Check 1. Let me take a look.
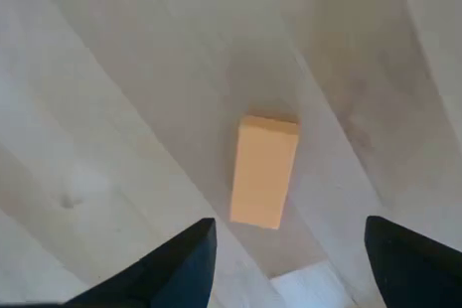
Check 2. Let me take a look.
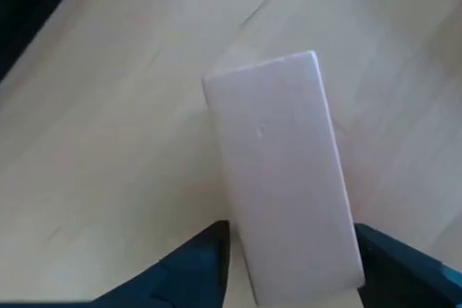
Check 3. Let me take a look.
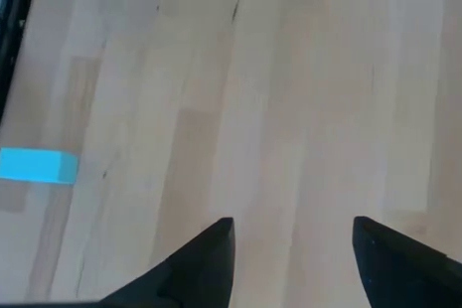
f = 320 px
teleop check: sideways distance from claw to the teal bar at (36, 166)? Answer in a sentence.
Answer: I'd say 23.6 centimeters to the left.
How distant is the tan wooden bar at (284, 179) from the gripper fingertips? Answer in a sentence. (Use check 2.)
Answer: It's 3.7 centimeters.
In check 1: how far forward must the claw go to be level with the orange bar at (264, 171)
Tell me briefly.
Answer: Looks like 6.3 centimeters.
